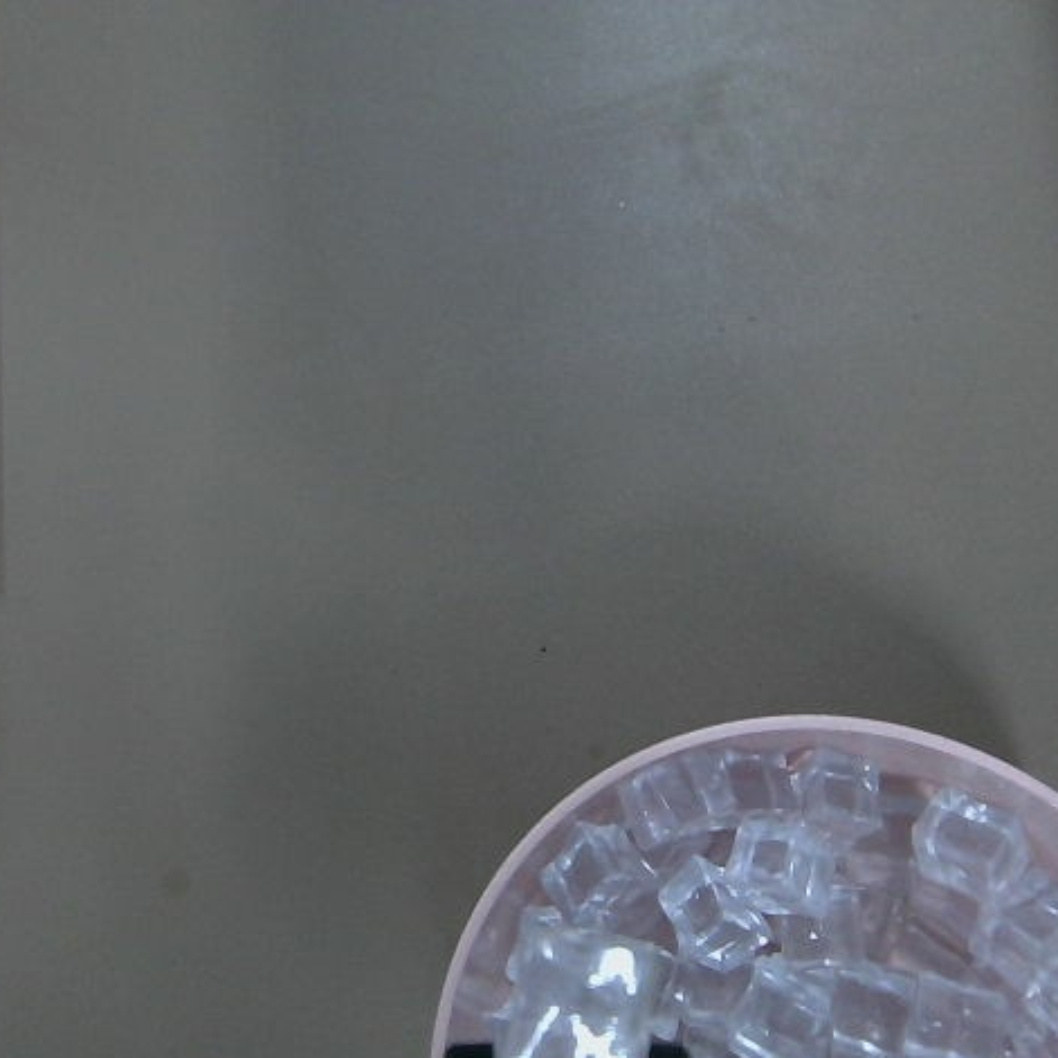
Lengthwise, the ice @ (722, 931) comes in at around 3 cm.
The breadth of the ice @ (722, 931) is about 2 cm.
